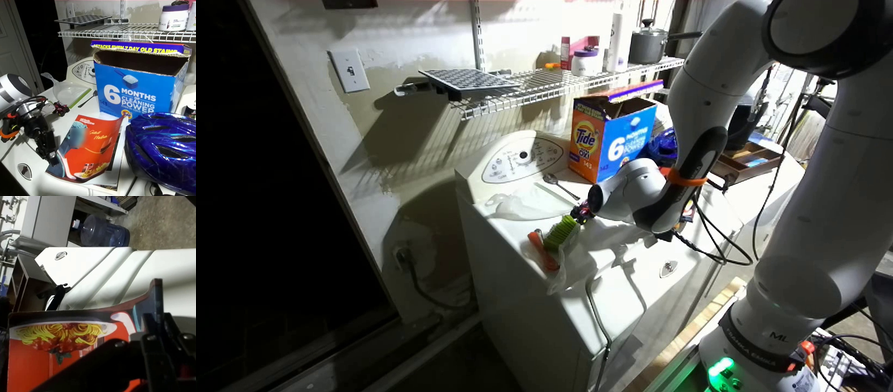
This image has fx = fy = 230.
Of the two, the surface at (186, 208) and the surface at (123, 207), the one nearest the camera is the surface at (186, 208).
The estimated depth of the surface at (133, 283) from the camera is 0.329 meters.
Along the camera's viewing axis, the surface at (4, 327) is 0.607 meters out.
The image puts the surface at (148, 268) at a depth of 0.324 meters.
